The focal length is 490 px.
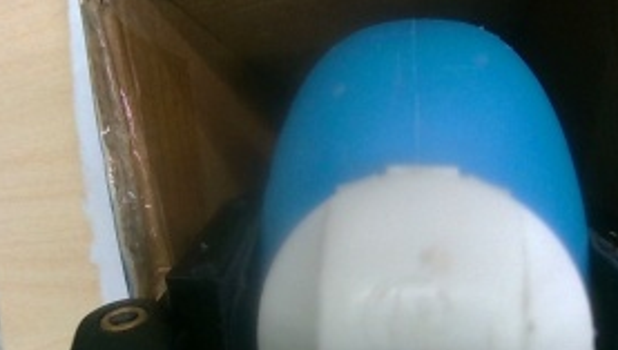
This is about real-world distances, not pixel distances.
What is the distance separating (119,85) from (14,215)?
256 millimetres

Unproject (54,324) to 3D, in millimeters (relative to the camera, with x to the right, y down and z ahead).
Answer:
(-149, 89, 296)

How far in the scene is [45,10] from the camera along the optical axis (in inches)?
12.14

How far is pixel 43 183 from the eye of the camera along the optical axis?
302 mm

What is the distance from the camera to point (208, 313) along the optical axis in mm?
73

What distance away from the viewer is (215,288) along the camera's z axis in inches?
2.83

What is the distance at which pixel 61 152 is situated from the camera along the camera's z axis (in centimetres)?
30.0

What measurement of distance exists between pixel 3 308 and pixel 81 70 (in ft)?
0.496

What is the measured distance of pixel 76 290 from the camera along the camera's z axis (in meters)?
0.292

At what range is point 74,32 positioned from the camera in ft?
0.984

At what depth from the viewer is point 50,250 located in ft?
0.980

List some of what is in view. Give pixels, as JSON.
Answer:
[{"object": "open brown cardboard box", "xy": [166, 132]}]

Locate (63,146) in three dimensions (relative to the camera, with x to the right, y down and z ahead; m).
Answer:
(-0.142, -0.016, 0.300)
